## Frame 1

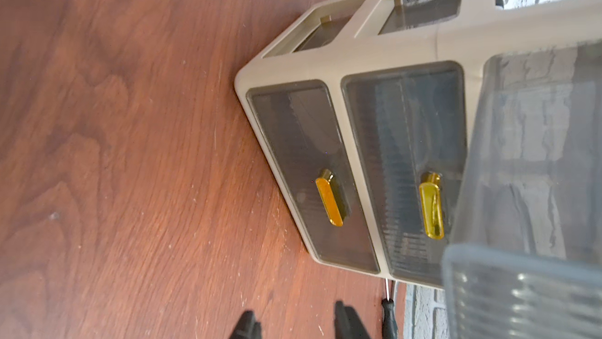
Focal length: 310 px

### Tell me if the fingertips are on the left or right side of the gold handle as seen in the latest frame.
Left.

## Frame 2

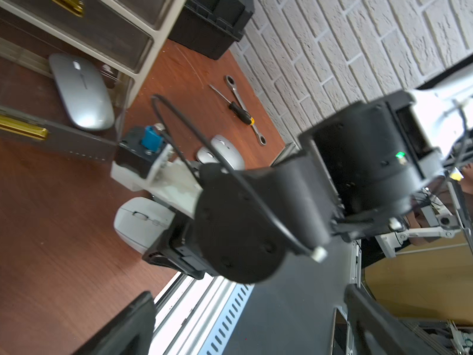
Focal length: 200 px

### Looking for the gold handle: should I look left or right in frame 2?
Left.

